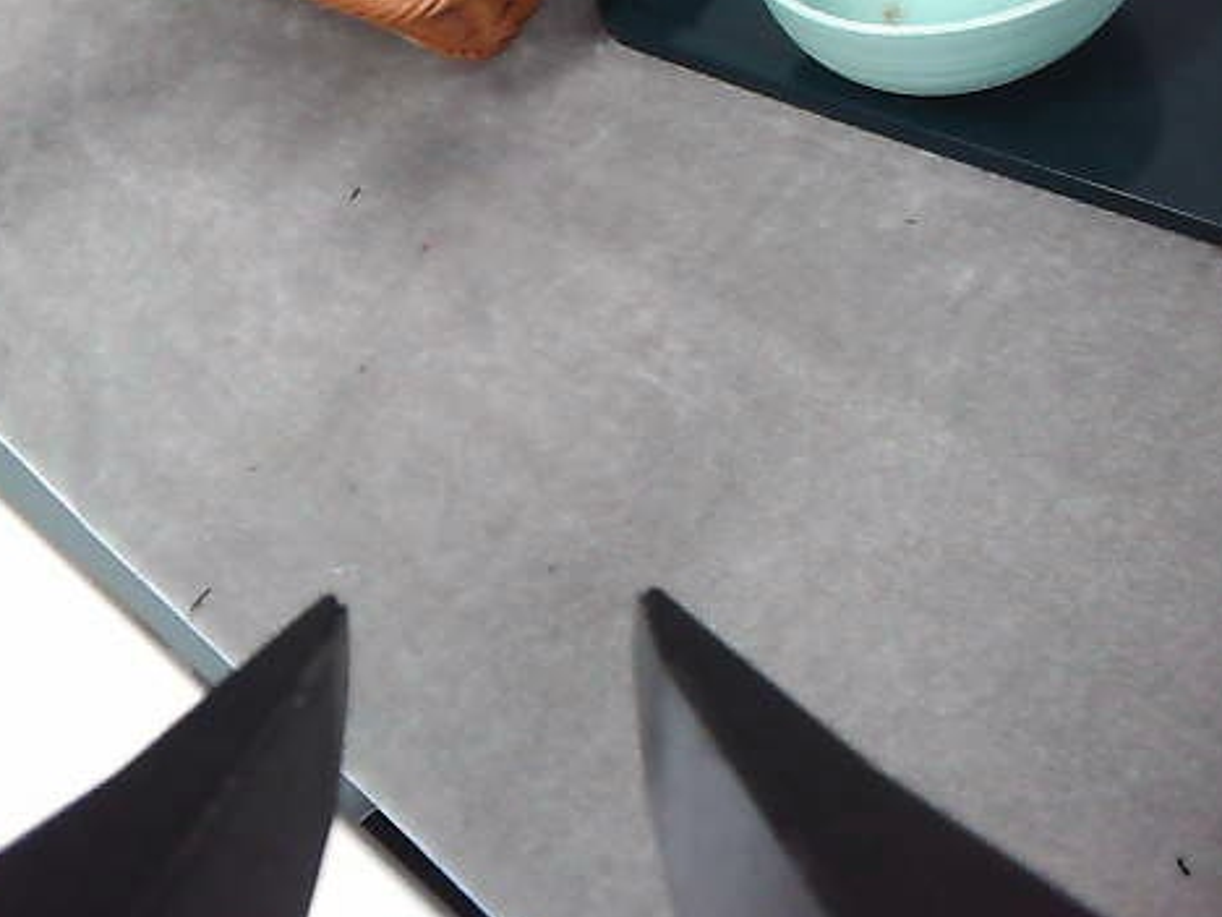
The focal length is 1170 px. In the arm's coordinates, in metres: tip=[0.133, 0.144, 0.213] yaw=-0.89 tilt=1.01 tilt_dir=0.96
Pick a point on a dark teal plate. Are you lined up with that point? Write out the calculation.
Dark teal plate: pixel (1163, 124)
Going straight down, the gripper lands at: (821, 908)
Gap right in the image ≈ 0.124 m
Gap up in the image ≈ 0.193 m
Image right, in the arm's axes = (cos(yaw), sin(yaw)) = (cos(-0.89), sin(-0.89)) = (0.629, -0.777)
Image up, in the arm's axes = (-sin(yaw), cos(yaw)) = (0.777, 0.629)
Move = gap right * image right + gap up * image up = 0.124 * (0.629, -0.777) + 0.193 * (0.777, 0.629) = (0.228, 0.025) m
Goal = tip + move = (0.133, 0.144) + (0.228, 0.025) = (0.361, 0.169) m
Distance to move = sqrt(0.228^2 + 0.025^2) = 0.229 m
Lined up (within 0.02 m)? 0.229 >= 0.02, so no
